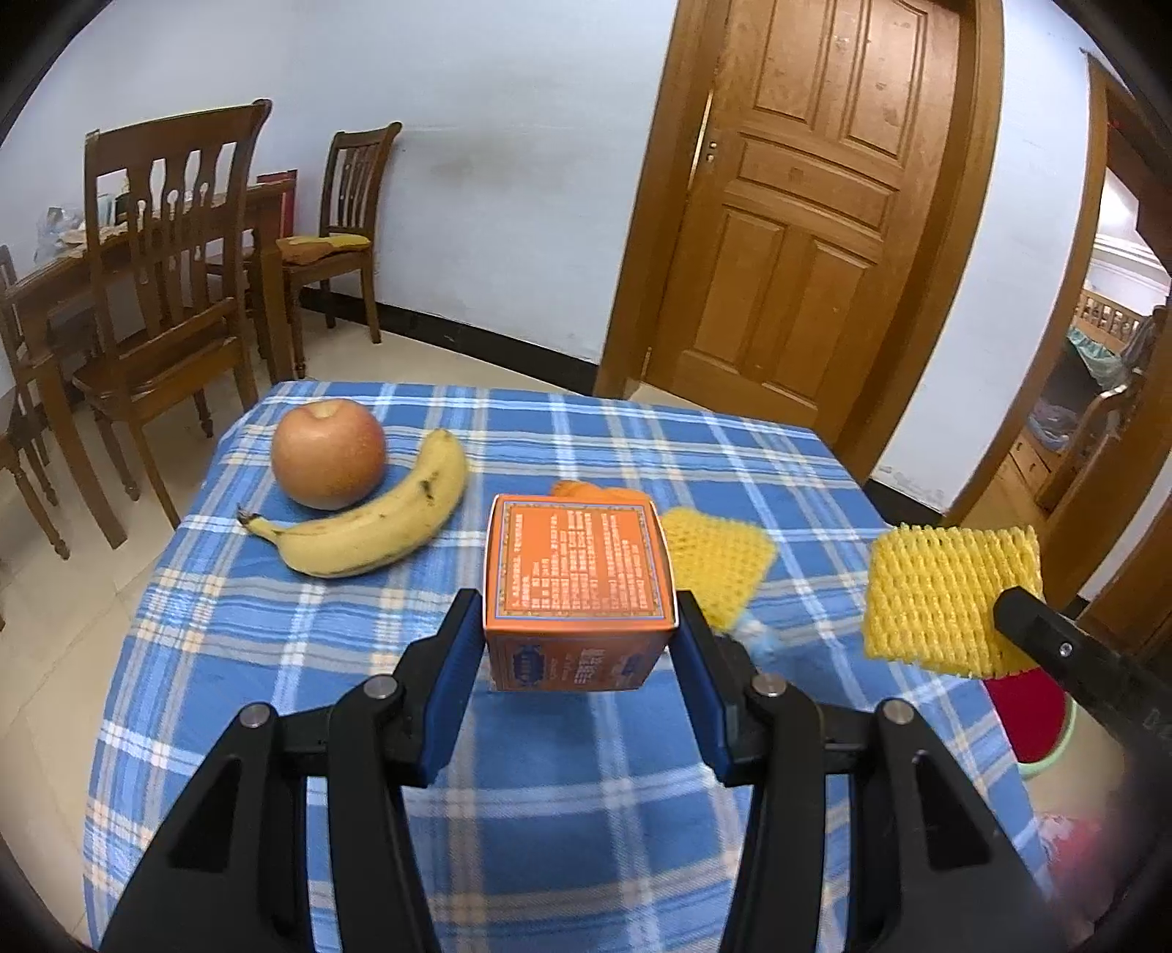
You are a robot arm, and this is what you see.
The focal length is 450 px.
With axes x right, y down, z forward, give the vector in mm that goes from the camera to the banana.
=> (-112, 28, 203)
